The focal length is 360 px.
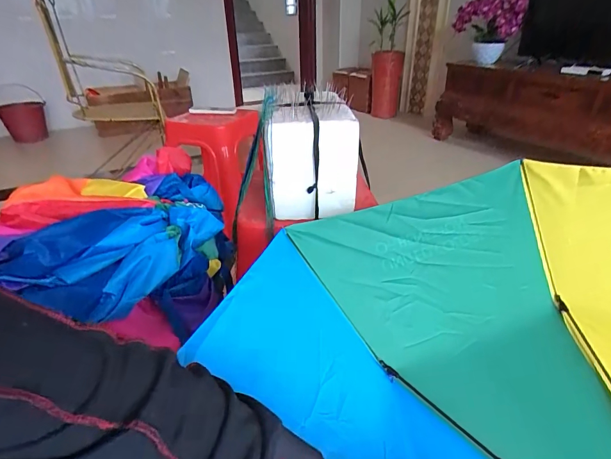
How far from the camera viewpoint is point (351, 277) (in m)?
0.472

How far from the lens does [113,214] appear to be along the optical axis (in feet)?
2.114

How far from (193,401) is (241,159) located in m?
1.183

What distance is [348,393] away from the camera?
0.398 metres

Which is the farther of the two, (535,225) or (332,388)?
(535,225)

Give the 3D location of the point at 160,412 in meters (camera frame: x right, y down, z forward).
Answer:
(-0.099, 0.124, 0.248)

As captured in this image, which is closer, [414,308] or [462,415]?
[462,415]

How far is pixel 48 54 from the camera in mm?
2115

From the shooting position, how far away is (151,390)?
0.252 meters

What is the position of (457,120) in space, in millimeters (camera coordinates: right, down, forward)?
(870, -621, 2085)

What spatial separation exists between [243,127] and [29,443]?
118.6 centimetres

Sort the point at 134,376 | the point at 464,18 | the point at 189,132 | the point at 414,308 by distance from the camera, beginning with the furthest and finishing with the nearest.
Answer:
the point at 464,18
the point at 189,132
the point at 414,308
the point at 134,376

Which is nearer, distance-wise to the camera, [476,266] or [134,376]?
[134,376]

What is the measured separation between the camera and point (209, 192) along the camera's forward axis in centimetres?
76.6

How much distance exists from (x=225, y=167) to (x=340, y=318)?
3.315ft

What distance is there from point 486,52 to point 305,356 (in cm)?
226.8

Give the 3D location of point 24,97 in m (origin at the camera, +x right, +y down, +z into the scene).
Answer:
(-1.692, -0.797, 2.196)

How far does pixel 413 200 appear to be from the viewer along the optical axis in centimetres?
51.0

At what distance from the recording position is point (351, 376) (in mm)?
410

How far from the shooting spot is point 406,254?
48.8 centimetres

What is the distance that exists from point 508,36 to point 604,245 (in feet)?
6.381

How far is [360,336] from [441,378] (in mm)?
105

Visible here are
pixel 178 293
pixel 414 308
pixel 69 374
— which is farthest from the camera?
pixel 178 293
